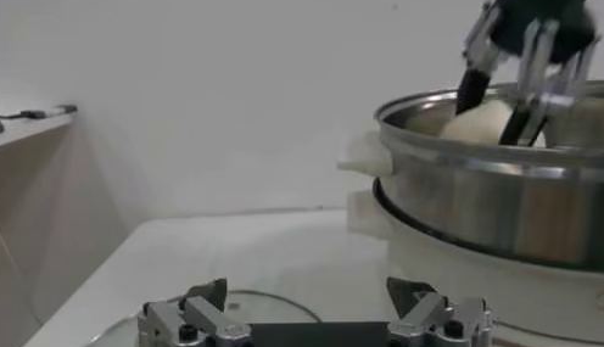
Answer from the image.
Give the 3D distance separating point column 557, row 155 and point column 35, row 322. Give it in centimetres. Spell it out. ninety-nine centimetres
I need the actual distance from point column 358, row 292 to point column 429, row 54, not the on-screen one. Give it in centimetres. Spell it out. thirty-eight centimetres
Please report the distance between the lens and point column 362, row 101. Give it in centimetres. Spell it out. sixty-six centimetres
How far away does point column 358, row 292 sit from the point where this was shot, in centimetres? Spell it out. forty-eight centimetres
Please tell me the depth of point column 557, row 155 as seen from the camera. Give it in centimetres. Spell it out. twenty-two centimetres
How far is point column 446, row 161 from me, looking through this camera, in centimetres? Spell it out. twenty-seven centimetres
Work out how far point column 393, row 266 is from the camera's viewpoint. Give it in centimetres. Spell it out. thirty-seven centimetres
